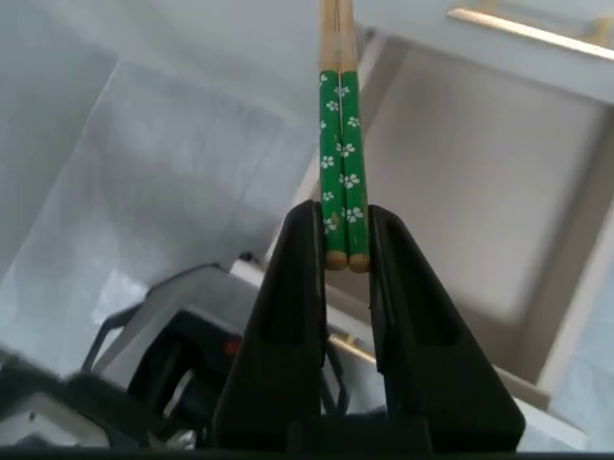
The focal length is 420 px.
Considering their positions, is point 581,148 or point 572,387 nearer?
point 581,148

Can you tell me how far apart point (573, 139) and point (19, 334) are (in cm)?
144.7

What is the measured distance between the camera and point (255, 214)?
1090 mm

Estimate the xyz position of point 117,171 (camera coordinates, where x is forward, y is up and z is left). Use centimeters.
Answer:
(121.1, 16.9, 55.0)

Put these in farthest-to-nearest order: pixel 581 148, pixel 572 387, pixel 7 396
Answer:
pixel 572 387, pixel 581 148, pixel 7 396

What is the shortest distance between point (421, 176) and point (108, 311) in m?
0.942

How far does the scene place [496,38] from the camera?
43.8 centimetres

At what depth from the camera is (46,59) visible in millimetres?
1063

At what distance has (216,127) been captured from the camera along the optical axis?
1154 mm

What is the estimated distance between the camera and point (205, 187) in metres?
1.137

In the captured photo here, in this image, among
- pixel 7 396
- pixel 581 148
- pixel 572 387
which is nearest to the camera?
pixel 7 396

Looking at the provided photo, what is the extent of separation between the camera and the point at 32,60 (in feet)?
3.393

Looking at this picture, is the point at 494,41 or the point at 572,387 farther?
the point at 572,387

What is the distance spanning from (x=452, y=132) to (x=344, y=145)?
591 mm

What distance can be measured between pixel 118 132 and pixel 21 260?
48.4cm

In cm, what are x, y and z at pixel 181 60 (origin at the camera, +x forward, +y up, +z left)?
(94.4, 38.5, 28.5)

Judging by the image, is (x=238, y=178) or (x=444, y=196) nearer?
(x=444, y=196)

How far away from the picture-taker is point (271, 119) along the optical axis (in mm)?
1122

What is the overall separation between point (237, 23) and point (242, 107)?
504mm

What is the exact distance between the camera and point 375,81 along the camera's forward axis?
0.597 m

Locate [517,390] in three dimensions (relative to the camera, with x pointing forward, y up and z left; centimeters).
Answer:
(43.9, -17.1, -22.5)

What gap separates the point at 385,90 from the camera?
65.4cm

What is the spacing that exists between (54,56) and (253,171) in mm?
593
